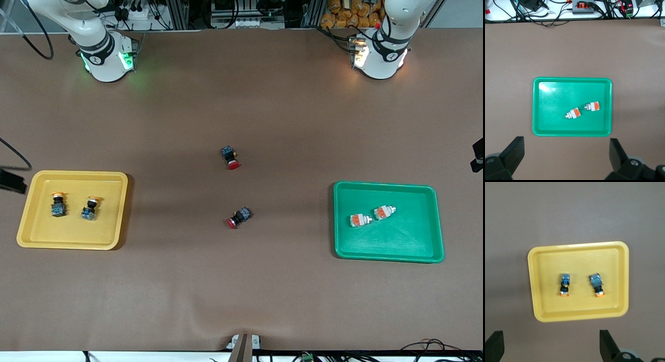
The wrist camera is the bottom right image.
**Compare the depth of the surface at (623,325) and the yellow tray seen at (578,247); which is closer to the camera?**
Pretty sure it's the yellow tray seen at (578,247).

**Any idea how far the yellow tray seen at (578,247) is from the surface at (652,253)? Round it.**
Looks like 10 in.

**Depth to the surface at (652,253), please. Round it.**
It's about 23 in away.

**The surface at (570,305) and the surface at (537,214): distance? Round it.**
Looks like 13 in.

